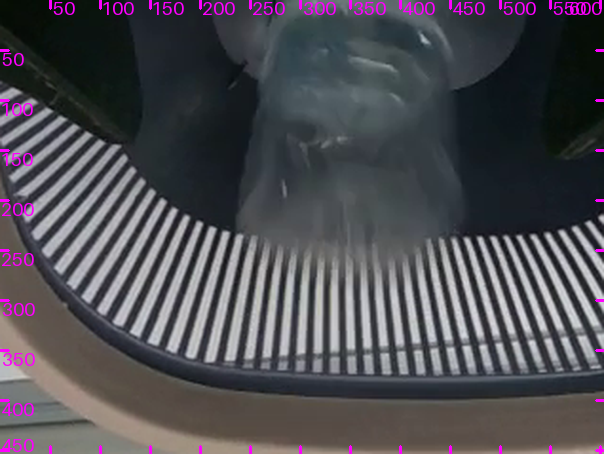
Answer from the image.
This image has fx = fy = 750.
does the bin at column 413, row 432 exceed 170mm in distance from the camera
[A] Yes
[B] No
[A] Yes

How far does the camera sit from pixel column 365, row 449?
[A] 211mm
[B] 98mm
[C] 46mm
[A] 211mm

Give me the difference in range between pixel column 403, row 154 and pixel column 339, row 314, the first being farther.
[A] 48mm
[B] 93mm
[A] 48mm

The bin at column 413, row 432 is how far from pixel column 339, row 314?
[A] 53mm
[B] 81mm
[A] 53mm

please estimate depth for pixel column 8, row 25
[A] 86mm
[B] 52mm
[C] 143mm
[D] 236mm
[A] 86mm

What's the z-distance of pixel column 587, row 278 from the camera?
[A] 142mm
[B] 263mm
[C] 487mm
[B] 263mm

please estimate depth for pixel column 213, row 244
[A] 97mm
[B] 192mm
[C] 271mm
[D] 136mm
[C] 271mm

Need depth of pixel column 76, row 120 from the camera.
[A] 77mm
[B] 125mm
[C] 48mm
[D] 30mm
[B] 125mm

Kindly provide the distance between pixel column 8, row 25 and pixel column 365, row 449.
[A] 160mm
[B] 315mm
[A] 160mm

